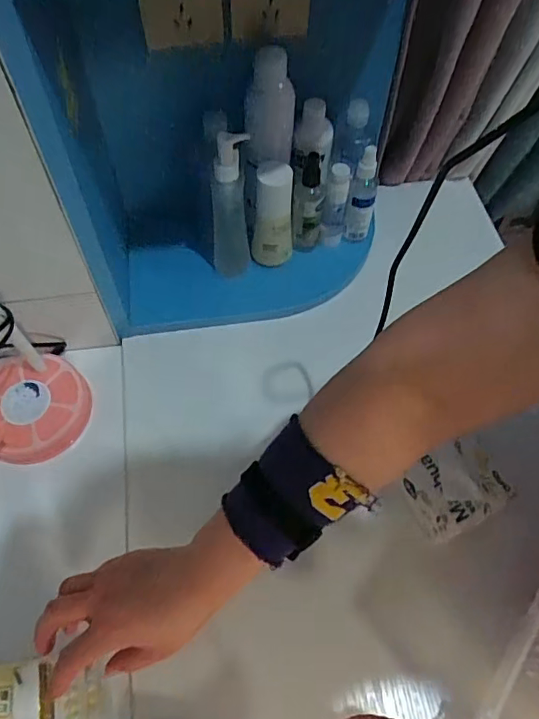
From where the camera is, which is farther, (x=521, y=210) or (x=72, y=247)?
(x=521, y=210)

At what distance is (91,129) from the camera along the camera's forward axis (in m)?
0.579

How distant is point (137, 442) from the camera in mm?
566

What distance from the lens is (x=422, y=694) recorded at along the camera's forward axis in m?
0.475

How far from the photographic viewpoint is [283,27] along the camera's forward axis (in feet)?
1.855

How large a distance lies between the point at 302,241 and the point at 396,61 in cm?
22.9

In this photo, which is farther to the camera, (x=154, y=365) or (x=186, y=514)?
(x=154, y=365)

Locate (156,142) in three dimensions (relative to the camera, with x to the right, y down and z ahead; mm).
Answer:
(-134, -256, 615)

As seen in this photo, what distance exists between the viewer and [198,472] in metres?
0.562

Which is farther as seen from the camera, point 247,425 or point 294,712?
point 247,425

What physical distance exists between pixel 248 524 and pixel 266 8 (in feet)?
1.619

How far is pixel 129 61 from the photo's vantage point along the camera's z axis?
0.480m

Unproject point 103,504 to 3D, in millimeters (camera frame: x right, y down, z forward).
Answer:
(-174, 152, 544)

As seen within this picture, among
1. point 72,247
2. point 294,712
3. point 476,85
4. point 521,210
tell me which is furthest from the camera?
point 521,210

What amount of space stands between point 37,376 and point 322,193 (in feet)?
1.325

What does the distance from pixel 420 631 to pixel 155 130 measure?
598mm

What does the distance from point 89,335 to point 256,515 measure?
365mm

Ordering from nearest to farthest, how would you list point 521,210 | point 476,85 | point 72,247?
point 72,247 < point 476,85 < point 521,210

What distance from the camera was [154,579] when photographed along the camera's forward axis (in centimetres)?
39.3

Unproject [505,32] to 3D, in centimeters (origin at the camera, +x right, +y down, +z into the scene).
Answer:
(25.2, -34.9, 56.5)

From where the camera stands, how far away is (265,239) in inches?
25.82

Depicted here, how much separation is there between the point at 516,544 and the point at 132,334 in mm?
488

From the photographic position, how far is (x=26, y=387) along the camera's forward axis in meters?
0.601
